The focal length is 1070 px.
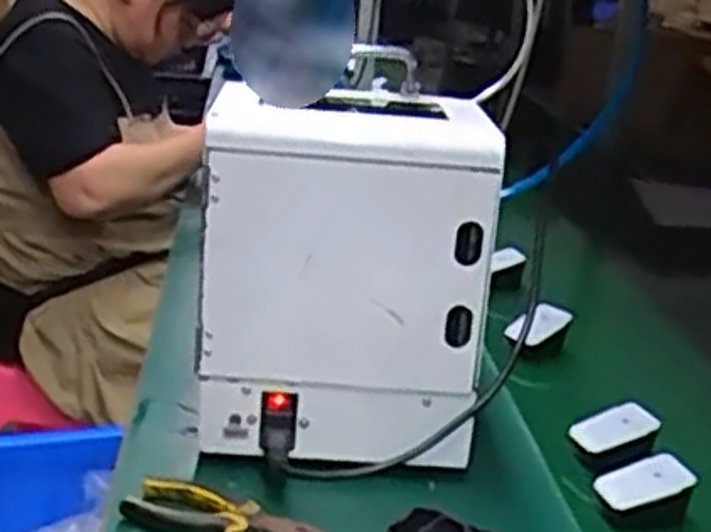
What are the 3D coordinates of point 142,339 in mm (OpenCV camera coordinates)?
(-293, 101, 1465)

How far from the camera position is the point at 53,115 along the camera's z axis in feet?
4.717

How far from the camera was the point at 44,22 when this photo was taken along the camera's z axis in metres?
1.454

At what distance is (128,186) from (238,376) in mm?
671

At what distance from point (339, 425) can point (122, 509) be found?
0.582ft

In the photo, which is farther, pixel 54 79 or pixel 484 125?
pixel 54 79

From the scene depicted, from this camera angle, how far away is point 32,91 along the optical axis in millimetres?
1435

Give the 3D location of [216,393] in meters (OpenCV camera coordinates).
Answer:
(-0.106, 0.097, 0.811)

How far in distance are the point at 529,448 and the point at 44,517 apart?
1.613ft

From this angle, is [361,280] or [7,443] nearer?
[361,280]

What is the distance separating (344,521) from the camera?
778 mm

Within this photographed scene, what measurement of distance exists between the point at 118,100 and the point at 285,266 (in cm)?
78.6

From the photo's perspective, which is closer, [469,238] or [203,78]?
[469,238]

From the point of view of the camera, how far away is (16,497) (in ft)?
3.504

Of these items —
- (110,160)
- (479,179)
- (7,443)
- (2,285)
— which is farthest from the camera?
(2,285)

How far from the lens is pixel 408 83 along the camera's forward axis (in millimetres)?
903

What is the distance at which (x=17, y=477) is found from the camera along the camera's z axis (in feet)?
3.541

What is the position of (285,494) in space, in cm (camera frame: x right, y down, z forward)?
(-5.3, 17.2, 80.1)

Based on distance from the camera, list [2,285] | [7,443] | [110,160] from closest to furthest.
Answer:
[7,443], [110,160], [2,285]

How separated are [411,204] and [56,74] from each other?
0.826 metres

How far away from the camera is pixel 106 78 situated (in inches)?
58.73

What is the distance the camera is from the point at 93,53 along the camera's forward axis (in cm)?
149.8

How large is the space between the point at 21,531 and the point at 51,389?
0.519 m
